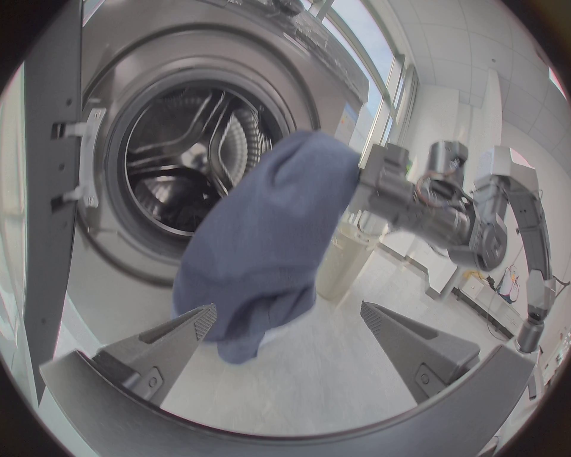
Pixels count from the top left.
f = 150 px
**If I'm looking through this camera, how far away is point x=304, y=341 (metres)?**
Approx. 0.486m

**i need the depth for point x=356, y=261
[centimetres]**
Approx. 69.1cm

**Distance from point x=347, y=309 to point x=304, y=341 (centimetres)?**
Approx. 34.2cm

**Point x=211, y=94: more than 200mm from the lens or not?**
Yes

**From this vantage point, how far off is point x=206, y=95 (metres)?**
Approx. 0.343m

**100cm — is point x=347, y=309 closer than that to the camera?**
Yes

